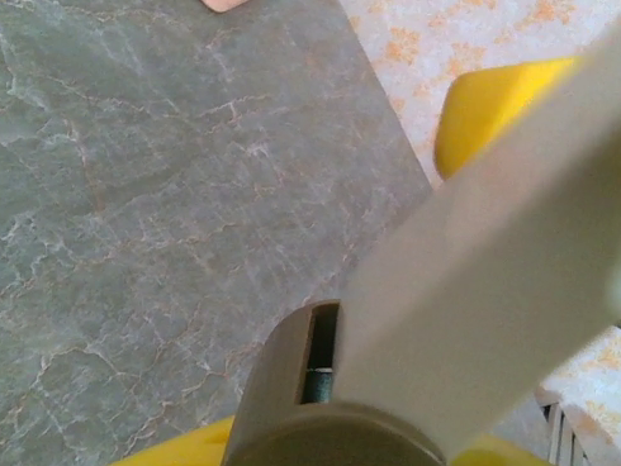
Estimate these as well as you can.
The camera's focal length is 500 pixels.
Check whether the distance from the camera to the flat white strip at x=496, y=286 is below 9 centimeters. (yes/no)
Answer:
yes
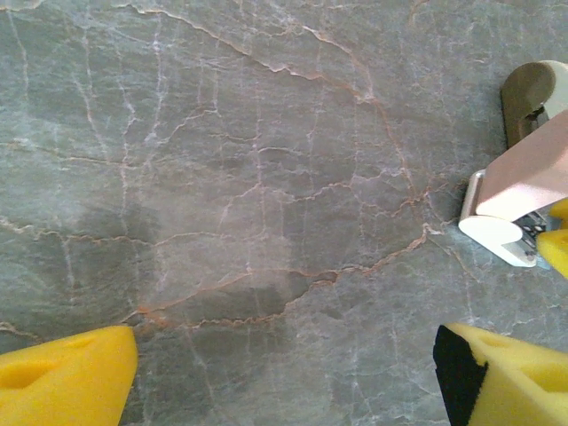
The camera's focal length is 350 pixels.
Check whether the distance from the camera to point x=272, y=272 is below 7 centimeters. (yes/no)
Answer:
no
